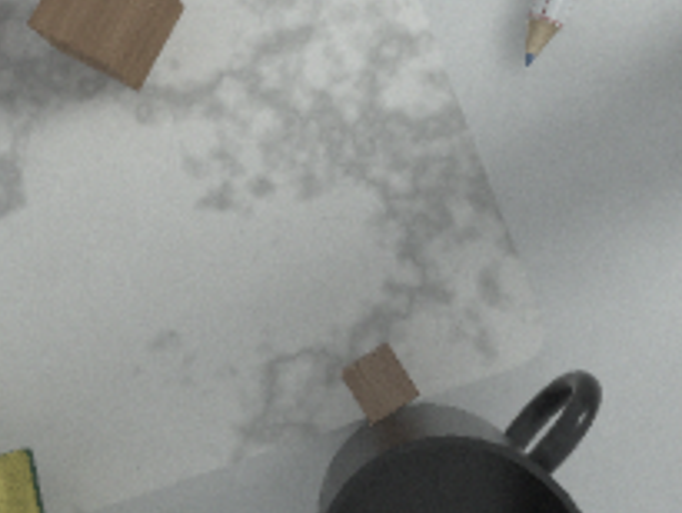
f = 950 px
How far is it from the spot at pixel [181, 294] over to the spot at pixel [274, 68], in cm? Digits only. 10.6
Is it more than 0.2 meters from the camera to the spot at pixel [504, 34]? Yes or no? Yes
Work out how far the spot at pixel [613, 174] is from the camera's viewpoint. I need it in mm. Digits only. 410
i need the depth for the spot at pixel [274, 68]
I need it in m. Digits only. 0.409
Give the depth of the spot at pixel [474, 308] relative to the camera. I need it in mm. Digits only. 406
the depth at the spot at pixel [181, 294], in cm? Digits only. 40.6
